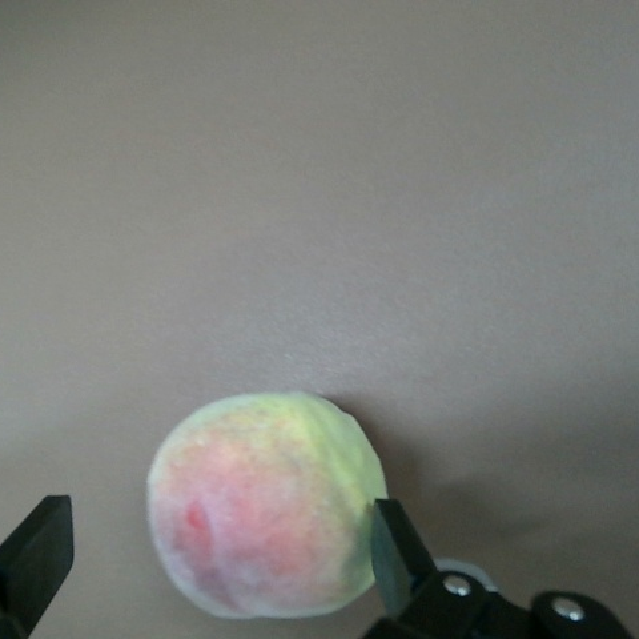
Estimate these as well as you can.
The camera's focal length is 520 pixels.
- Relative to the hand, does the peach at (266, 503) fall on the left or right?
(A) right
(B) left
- A
